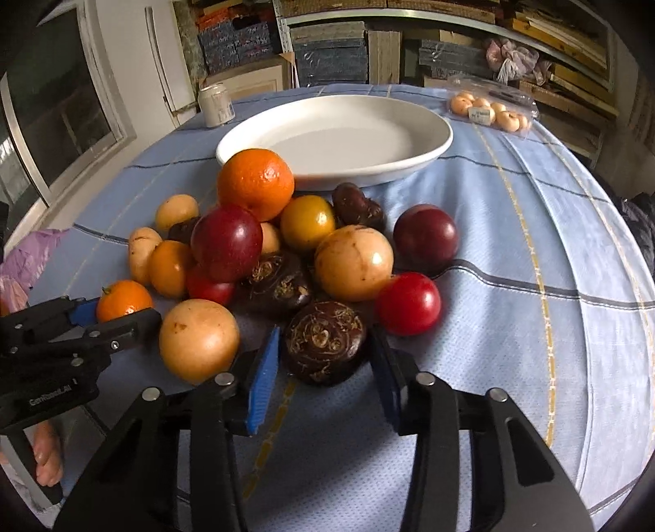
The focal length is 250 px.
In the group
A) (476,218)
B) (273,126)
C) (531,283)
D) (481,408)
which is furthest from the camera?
(273,126)

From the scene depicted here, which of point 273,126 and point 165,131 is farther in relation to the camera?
point 165,131

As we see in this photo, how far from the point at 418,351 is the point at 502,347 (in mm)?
54

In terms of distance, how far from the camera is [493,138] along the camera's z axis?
0.895ft

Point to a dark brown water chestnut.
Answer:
(326,342)

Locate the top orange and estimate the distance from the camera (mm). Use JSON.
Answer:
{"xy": [256, 182], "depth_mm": 129}

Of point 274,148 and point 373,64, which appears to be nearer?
point 274,148

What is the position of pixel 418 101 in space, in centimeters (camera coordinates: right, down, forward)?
(18.5, -32.9, 38.6)

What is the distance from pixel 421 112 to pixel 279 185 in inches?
9.50

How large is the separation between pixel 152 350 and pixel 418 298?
0.547 feet

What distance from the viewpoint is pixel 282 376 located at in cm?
12.1

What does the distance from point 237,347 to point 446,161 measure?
0.257 meters

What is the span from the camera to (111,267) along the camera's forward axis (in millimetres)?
196

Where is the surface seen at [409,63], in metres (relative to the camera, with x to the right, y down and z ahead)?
(0.457, -1.105, 0.950)

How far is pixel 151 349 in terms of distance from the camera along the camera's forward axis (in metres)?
0.134

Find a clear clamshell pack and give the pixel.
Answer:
[491, 109]

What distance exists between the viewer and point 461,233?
154mm

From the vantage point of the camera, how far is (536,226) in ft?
0.523

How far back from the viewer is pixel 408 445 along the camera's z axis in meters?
0.087

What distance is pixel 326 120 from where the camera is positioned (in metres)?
0.310
